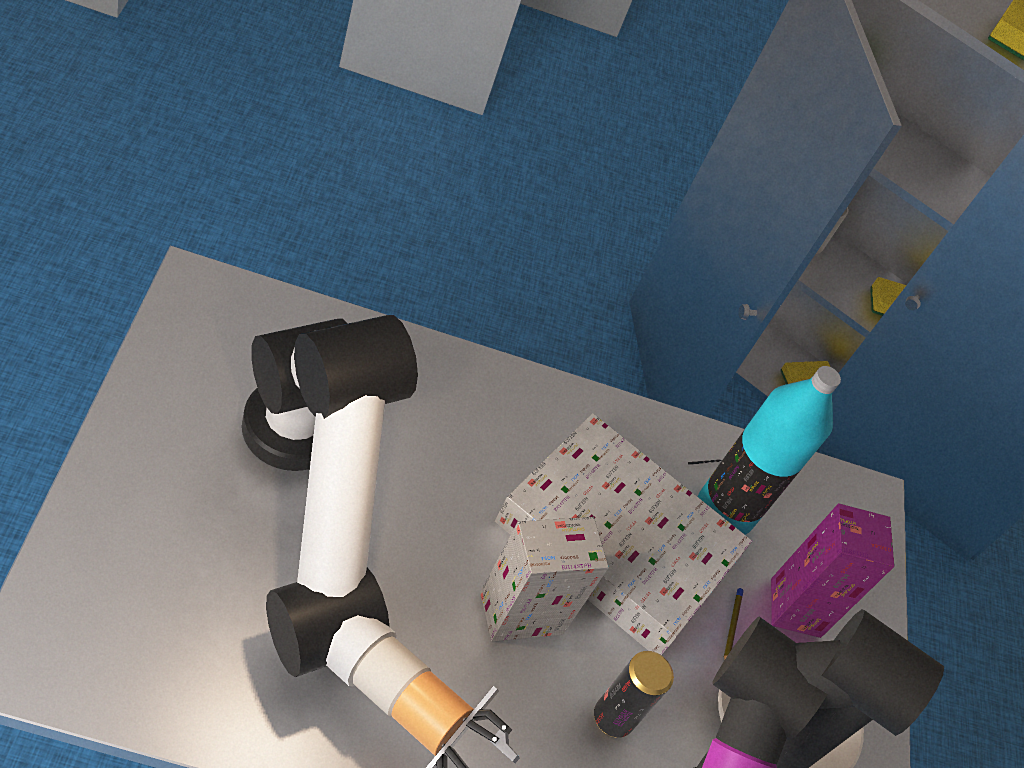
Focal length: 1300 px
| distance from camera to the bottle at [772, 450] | 5.3 ft |
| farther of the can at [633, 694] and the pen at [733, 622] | The pen |
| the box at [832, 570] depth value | 5.2 ft |
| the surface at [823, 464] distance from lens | 6.2 ft |
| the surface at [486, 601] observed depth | 5.2 ft |
